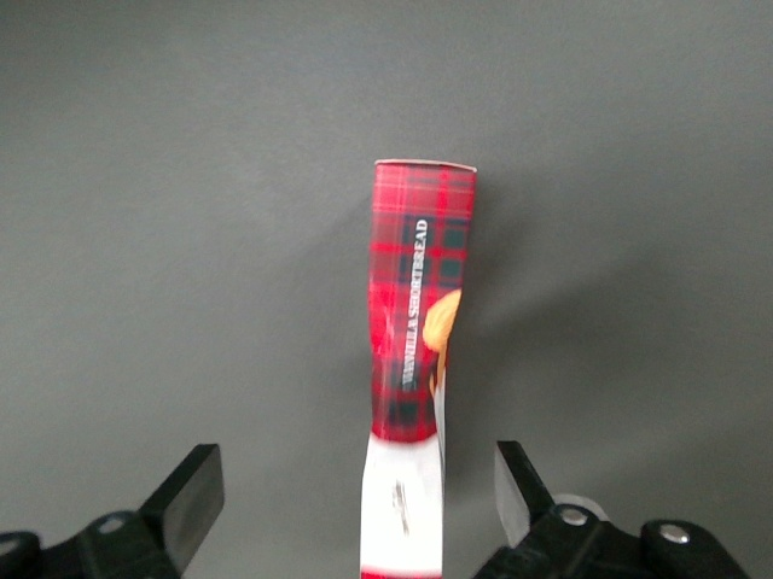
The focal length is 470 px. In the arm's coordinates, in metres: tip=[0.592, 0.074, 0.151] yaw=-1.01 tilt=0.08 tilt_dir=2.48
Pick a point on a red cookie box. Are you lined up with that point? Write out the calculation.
Red cookie box: pixel (420, 315)
Where the gripper would land: (370, 391)
Error right in the image ≈ 0.023 m
Error up in the image ≈ 0.038 m
Image right, in the arm's axes = (cos(yaw), sin(yaw)) = (cos(-1.01), sin(-1.01)) = (0.532, -0.847)
Image up, in the arm's axes = (-sin(yaw), cos(yaw)) = (0.847, 0.532)
Move = error right × image right + error up × image up = 0.023 × (0.532, -0.847) + 0.038 × (0.847, 0.532) = (0.044, 0.001) m
Goal = tip + move = (0.592, 0.074) + (0.044, 0.001) = (0.636, 0.075) m
Distance to move = √(0.044² + 0.001²) = 0.044 m
Lined up (within 0.02 m)? 0.044 ≥ 0.02, so no
